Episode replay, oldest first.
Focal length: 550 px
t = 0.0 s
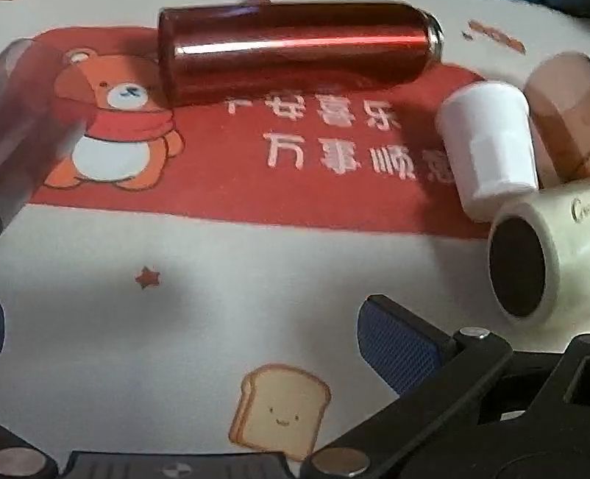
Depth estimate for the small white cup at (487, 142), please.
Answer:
approx. 12.2 in
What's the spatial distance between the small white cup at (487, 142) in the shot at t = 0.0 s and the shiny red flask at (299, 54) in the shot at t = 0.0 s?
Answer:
approx. 5.1 in
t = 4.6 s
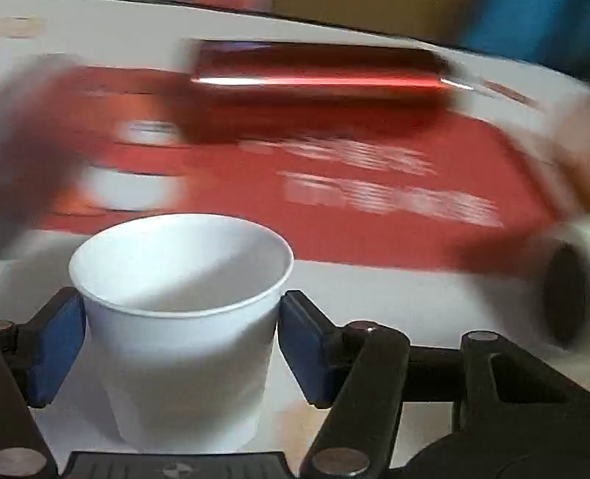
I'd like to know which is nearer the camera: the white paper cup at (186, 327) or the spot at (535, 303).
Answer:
the white paper cup at (186, 327)
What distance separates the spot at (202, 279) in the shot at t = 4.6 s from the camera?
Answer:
approx. 6.9 in
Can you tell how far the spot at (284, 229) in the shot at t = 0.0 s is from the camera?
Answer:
approx. 12.0 in
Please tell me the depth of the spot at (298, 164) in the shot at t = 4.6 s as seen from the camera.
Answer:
approx. 13.5 in
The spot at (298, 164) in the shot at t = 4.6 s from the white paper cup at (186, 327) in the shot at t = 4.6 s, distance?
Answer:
approx. 9.0 in
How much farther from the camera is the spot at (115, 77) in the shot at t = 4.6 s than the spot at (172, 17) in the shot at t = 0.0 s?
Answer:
2.8 in
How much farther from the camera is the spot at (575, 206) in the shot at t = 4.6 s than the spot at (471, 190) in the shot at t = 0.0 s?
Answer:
2.5 in
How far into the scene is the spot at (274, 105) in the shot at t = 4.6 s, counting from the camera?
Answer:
approx. 12.9 in
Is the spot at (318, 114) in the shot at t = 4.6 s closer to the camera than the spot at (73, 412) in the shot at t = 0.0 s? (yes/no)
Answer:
no
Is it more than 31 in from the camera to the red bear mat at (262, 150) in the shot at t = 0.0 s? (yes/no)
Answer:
no
